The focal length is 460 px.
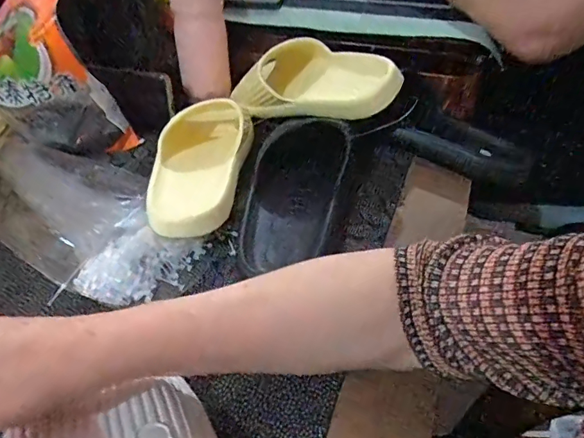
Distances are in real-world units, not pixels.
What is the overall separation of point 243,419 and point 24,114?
1.359 feet

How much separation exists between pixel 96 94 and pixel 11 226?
17.2 cm

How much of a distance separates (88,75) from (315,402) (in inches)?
16.11

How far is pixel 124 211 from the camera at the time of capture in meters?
0.462

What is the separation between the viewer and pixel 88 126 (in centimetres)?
53.7

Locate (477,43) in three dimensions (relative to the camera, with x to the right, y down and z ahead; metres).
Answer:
(0.217, -0.206, 0.538)

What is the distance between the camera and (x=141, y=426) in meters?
0.265

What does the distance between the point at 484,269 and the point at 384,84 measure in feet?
0.853

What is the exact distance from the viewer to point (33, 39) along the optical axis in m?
0.443

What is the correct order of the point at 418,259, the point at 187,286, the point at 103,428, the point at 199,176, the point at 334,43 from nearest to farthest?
1. the point at 103,428
2. the point at 418,259
3. the point at 187,286
4. the point at 199,176
5. the point at 334,43

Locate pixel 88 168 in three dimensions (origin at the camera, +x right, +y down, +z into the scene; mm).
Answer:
(-234, -58, 529)

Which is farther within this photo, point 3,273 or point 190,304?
point 3,273

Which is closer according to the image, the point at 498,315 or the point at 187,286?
the point at 498,315

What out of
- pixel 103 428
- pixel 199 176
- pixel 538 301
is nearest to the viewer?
pixel 538 301

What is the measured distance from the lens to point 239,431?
31.3 centimetres

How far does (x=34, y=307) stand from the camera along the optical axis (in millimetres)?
391

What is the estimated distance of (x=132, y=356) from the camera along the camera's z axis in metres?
0.260

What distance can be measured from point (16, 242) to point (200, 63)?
316 millimetres

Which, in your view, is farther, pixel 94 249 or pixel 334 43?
pixel 334 43

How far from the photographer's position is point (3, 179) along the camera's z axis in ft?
1.656

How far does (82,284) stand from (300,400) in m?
0.206

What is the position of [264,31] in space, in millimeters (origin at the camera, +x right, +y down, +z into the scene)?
(-37, -250, 613)

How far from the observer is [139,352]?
10.31 inches
